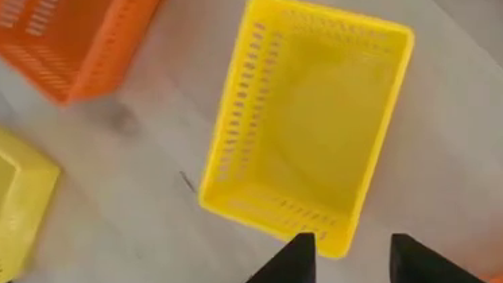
Say the depth of the yellow basket seen at [308, 128]. A rough figure will do. Tell me briefly.
Maybe 0.34 m.

Does the ray from the fingers go within 0.05 m of the yellow basket seen at [308, 128]? Yes or no?
yes

